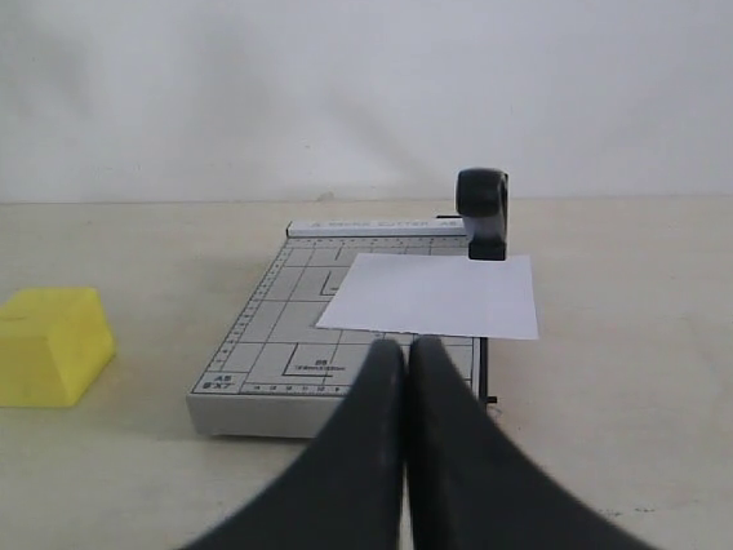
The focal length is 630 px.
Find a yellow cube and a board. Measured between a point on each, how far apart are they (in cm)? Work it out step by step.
Yellow cube: pixel (56, 342), depth ≈ 42.5 cm
Board: pixel (279, 372), depth ≈ 39.8 cm
Offset across the image ≈ 15.3 cm
Depth offset = 42.5 − 39.8 = 2.7 cm
Total distance = √(offset across the image² + depth offset²) = √(15.3² + 2.7²) = 15.5 cm
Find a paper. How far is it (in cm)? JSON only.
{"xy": [423, 295], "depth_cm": 46.4}
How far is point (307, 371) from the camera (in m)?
0.397
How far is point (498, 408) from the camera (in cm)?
40.6
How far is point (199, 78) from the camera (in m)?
0.683
